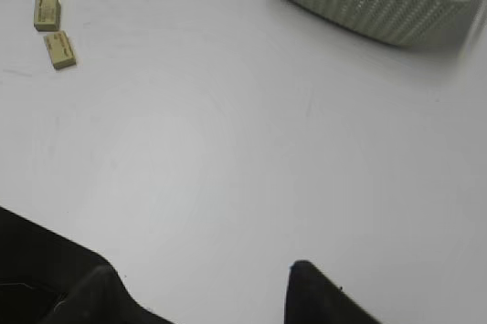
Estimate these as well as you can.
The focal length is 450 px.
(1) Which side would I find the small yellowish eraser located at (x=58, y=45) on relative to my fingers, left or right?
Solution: Left
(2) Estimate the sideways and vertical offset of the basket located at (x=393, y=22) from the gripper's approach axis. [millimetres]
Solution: Right 175 mm; up 53 mm
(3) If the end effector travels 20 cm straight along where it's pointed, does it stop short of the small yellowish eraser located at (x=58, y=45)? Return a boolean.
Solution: True
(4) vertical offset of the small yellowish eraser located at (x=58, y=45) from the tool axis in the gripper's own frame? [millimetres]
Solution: Up 32 mm
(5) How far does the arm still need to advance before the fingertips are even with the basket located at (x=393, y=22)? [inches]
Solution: 13.0 in
